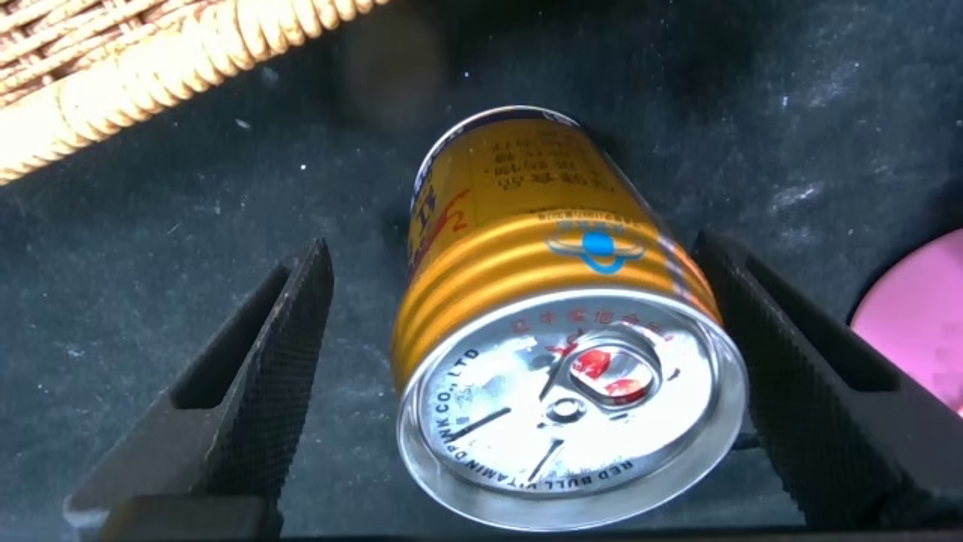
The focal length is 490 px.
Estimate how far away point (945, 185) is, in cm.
15.5
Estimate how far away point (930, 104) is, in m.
0.141
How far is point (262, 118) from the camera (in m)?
0.138
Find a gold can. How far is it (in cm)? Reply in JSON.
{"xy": [569, 371], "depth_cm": 7.9}
